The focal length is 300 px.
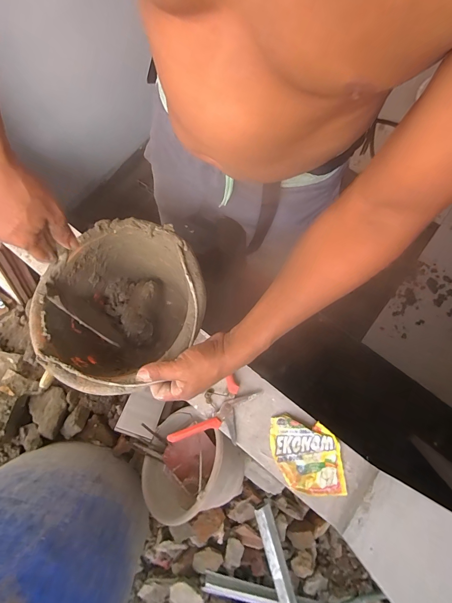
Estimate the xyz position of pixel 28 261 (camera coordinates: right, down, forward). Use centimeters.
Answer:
(-40.7, -8.4, 62.5)

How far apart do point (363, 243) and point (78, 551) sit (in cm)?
68.6

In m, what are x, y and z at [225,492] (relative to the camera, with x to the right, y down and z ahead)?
(-0.001, 0.518, 0.820)

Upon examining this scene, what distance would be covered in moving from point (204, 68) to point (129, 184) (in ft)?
3.54

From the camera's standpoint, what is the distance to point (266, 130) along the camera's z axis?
0.28 m

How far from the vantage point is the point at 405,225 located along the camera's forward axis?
27.4 centimetres

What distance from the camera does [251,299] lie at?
100.3cm

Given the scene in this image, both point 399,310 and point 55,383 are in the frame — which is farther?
point 399,310

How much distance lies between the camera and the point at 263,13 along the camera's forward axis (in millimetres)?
178

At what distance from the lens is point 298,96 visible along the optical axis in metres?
0.23

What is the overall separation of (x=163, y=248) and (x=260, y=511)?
0.90m

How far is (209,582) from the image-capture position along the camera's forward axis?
3.079 feet

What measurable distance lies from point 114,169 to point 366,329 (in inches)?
43.06

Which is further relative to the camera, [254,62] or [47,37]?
[47,37]

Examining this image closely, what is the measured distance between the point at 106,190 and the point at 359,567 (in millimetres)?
1636

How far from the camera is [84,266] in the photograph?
49.0 centimetres

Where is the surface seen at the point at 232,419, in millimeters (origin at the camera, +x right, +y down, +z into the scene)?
(11, 212, 541)

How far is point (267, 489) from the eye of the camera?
0.93 metres

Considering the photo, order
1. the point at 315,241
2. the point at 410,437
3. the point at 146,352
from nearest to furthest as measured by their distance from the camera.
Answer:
the point at 315,241, the point at 146,352, the point at 410,437

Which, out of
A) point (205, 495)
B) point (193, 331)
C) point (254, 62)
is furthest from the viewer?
point (205, 495)

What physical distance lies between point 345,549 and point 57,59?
1.78 meters

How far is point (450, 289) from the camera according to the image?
1.09 meters
